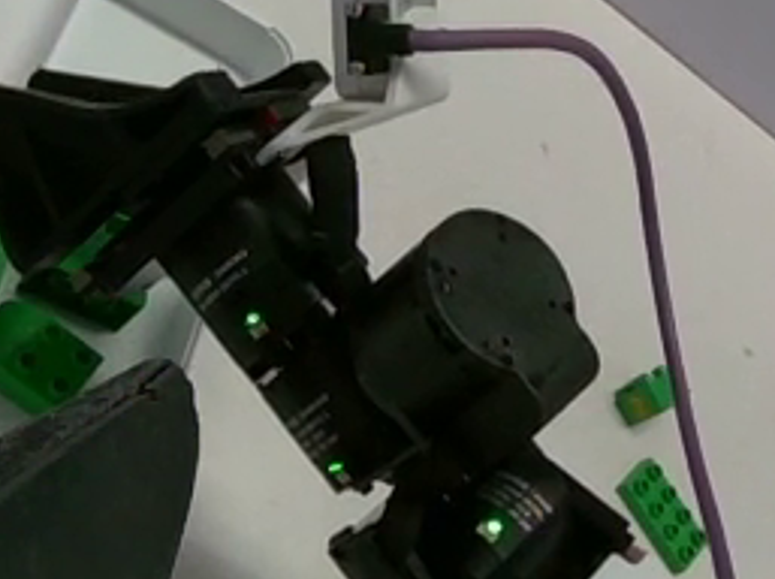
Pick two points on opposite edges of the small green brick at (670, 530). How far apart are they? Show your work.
Actual size: about 6.6 cm
Endpoints: (632, 471), (692, 562)
Apparent size = sqrt((692 - 632)^2 + (562 - 471)^2) = 109 px
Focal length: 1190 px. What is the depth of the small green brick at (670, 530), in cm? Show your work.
Distance = focal length * actual size / apparent size = 1190 * 6.6 / 109 = 72.1 cm
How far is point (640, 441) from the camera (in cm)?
72.9
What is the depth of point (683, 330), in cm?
79.7
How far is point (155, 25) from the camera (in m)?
0.610
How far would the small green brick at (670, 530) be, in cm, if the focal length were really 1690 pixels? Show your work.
Distance = focal length * actual size / apparent size = 1690 * 6.6 / 109 = 102.3 cm
